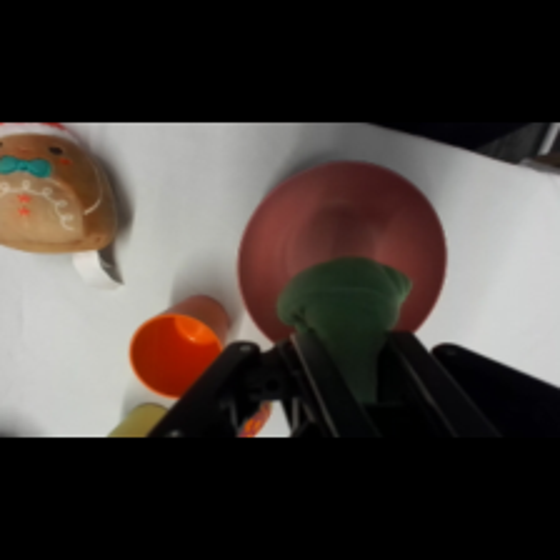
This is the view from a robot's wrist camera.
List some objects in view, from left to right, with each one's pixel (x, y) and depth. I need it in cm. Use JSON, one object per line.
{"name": "gingerbread man plush toy", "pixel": [53, 196], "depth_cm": 22.8}
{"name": "orange cup", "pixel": [171, 351], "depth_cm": 30.3}
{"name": "red bowl", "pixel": [331, 211], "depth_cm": 29.4}

